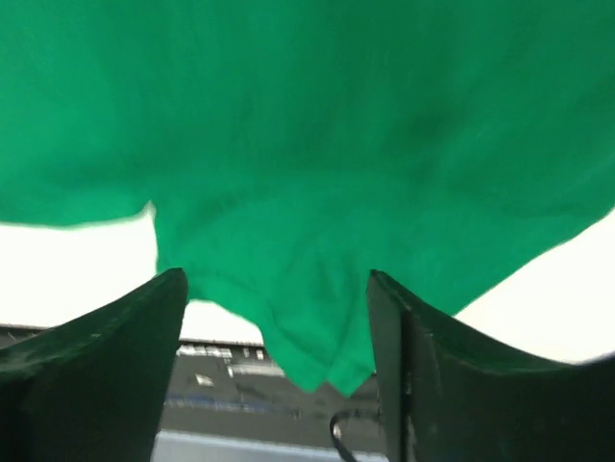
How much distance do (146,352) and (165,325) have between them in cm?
1.6

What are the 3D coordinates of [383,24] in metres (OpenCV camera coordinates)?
(0.026, -0.070, 0.140)

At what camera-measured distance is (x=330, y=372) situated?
25.5 centimetres

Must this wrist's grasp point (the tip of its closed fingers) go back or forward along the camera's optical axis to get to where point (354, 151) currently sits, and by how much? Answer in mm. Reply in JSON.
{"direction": "forward", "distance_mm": 22}

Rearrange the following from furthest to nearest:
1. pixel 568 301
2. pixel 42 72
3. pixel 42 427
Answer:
1. pixel 568 301
2. pixel 42 72
3. pixel 42 427

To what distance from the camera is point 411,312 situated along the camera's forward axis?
0.099 m

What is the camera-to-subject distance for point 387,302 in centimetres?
11.2

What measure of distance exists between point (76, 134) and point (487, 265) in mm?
202

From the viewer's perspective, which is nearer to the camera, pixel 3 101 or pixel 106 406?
pixel 106 406

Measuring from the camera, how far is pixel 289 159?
17.7cm

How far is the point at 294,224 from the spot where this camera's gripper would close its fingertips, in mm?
54

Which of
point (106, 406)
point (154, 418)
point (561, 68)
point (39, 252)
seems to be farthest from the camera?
point (39, 252)

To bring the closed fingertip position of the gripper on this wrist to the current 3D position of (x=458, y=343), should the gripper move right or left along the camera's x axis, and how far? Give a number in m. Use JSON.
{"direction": "right", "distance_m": 0.042}

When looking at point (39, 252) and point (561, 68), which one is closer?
point (561, 68)

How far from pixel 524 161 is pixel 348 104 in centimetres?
7.1

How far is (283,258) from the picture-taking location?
213mm

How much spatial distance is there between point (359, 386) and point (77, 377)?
22.6 centimetres

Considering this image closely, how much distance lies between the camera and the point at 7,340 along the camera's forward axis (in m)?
0.309

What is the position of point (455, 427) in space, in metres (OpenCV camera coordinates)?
(0.023, 0.031, 0.066)

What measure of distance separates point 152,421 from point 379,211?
4.83 inches

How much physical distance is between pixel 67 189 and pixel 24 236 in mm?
59

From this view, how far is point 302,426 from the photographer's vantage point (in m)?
0.316

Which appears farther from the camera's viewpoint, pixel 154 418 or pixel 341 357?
pixel 341 357

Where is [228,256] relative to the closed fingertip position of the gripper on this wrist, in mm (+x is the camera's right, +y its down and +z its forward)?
(-29, -4, 69)

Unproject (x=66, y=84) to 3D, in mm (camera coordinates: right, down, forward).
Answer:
(-103, -63, 170)

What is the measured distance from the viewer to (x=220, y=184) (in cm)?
19.1

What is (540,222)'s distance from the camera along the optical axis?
179 millimetres
